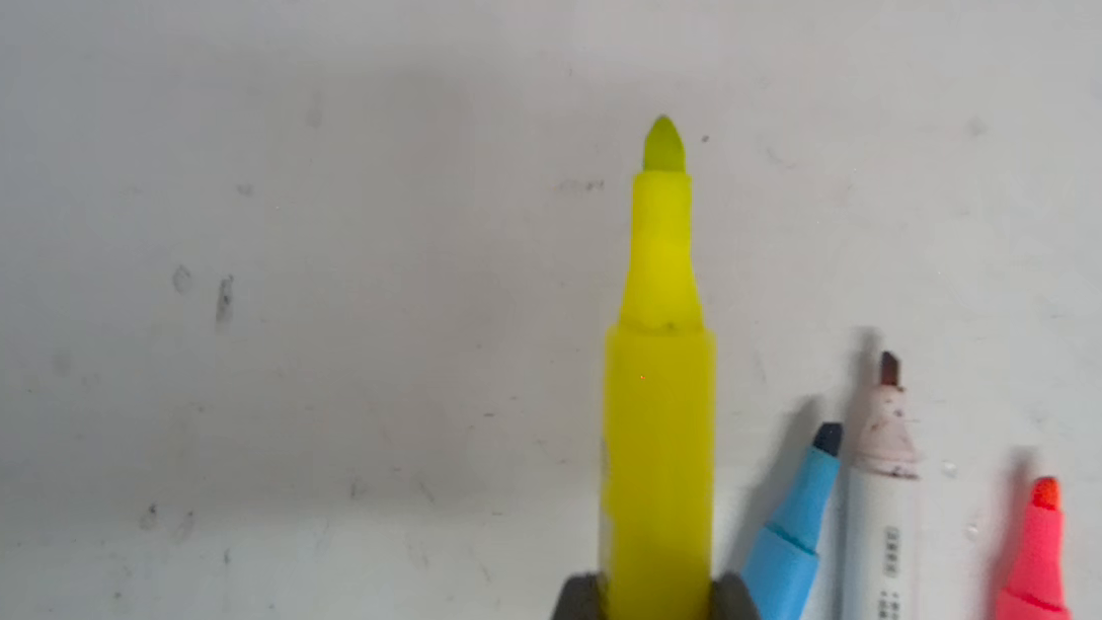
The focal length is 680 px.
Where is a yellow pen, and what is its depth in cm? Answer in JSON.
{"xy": [656, 494], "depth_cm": 8.4}
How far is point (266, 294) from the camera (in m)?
0.160
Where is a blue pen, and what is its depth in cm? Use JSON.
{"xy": [778, 570], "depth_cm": 14.7}
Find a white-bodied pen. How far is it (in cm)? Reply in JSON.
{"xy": [879, 520], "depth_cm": 14.9}
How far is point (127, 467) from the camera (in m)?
0.151
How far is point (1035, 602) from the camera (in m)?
0.154
